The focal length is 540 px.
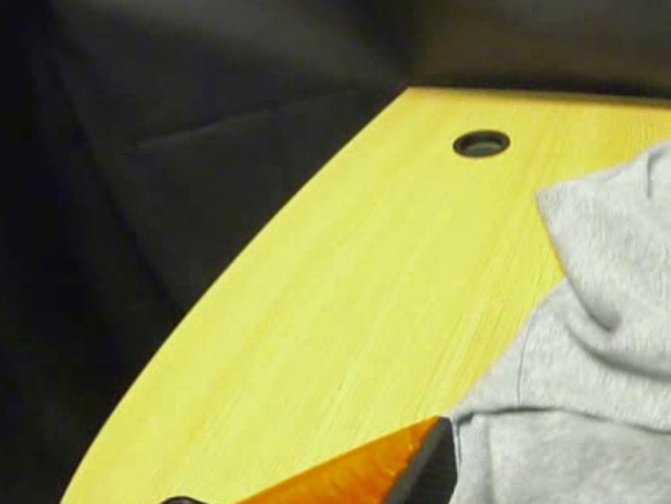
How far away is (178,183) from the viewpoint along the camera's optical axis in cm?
67.2

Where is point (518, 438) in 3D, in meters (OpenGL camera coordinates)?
(0.078, -0.102, -0.226)

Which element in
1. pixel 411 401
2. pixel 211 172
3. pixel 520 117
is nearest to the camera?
pixel 411 401

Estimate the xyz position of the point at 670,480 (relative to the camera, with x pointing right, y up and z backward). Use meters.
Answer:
(0.131, -0.120, -0.177)

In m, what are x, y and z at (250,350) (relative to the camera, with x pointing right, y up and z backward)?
(-0.060, -0.071, -0.341)

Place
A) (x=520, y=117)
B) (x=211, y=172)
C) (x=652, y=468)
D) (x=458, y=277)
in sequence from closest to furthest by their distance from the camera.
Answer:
(x=652, y=468)
(x=458, y=277)
(x=520, y=117)
(x=211, y=172)

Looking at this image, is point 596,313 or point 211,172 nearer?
point 596,313

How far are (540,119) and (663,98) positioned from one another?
0.14 m

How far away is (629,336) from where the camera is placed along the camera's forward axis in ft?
0.69

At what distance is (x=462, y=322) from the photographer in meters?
0.31

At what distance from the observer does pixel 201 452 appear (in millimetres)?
287

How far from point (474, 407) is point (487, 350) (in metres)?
0.05

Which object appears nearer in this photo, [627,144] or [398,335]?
[398,335]

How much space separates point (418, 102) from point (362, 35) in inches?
4.36

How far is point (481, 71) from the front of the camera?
20.68 inches

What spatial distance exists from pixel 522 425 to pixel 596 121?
1.230 feet

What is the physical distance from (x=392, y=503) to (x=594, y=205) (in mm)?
277

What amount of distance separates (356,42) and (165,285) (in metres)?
0.48

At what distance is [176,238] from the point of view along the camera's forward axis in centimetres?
72.3

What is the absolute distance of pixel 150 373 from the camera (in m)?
0.35

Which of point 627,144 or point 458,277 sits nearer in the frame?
point 458,277

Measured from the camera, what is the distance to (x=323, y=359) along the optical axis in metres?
0.32

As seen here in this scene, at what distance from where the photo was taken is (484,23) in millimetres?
475
